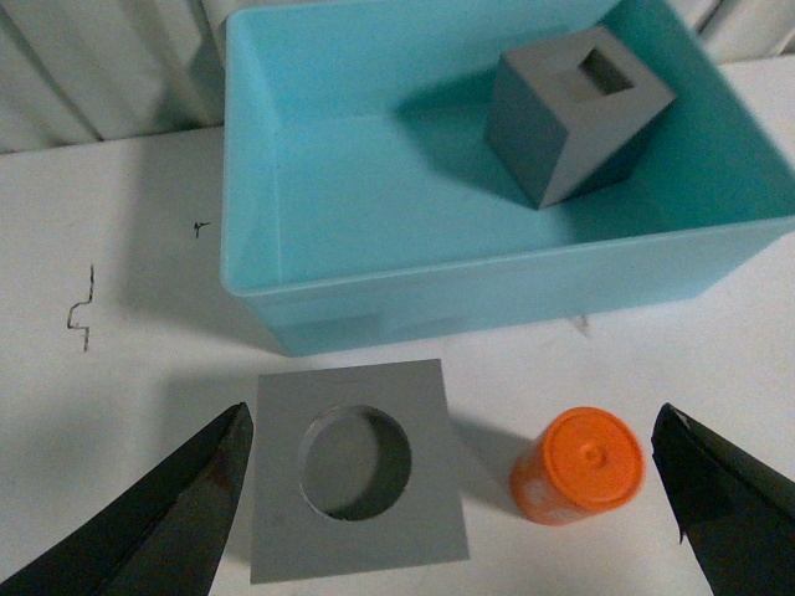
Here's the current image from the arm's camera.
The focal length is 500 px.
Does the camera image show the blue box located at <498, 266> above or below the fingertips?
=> The blue box located at <498, 266> appears above the fingertips in the camera image.
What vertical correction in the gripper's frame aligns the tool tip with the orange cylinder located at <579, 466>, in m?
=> You'd move 0.102 meters down.
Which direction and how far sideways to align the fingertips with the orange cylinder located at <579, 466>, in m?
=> 0.072 meters to the right, roughly.
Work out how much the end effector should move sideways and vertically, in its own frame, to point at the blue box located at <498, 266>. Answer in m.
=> You'd move 0.042 meters to the right and 0.038 meters down.
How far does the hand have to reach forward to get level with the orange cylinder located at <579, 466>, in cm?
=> Still 7.7 centimeters.
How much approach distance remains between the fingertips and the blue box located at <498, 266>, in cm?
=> About 14.7 centimeters, forward only.
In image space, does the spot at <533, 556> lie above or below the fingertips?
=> In the image, the spot at <533, 556> is below the fingertips.
